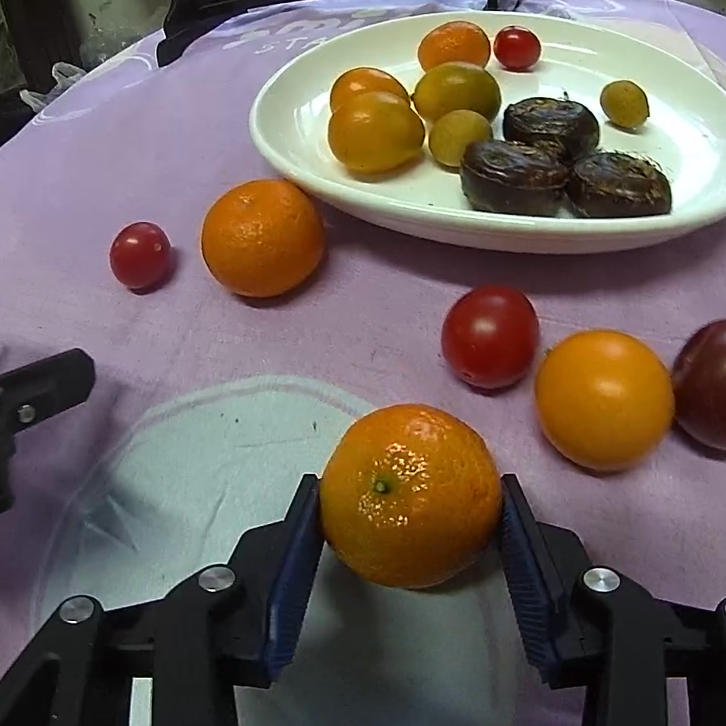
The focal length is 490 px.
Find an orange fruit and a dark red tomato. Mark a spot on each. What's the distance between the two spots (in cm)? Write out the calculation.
Orange fruit: pixel (410, 483), depth ~ 9.9 cm
Dark red tomato: pixel (489, 327), depth ~ 13.5 cm
Offset across the image ~ 4.2 cm
Depth offset = 13.5 - 9.9 = 3.6 cm
Distance = sqrt(offset across the image**2 + depth offset**2) = sqrt(4.2**2 + 3.6**2) = 5.5 cm
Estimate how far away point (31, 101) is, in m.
0.81
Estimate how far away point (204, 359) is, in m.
0.17
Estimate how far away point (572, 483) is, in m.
0.13
